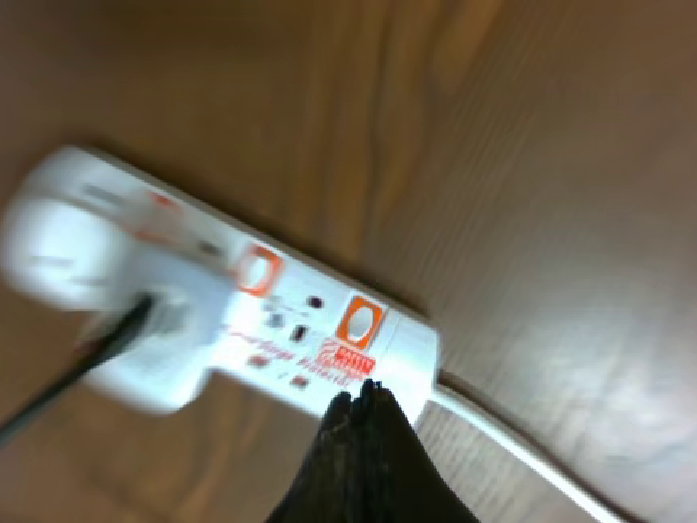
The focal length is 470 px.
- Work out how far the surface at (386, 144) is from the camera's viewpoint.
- 0.227 m.
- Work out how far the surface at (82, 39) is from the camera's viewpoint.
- 0.220 m.
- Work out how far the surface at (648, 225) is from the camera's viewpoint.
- 0.232 m.
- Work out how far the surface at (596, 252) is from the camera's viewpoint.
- 0.236 m.
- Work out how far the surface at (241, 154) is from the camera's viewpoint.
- 0.229 m.
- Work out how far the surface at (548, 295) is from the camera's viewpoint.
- 0.242 m.
